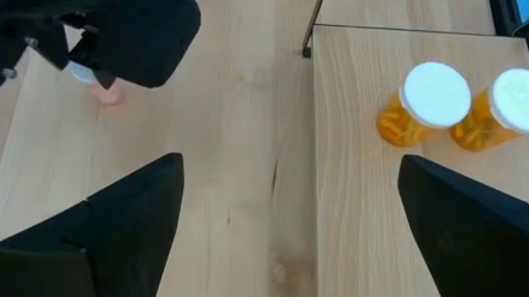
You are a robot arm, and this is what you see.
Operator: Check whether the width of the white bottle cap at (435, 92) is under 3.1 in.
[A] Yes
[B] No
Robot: [A]
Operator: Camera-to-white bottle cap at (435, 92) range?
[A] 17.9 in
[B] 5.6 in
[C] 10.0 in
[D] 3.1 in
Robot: [C]
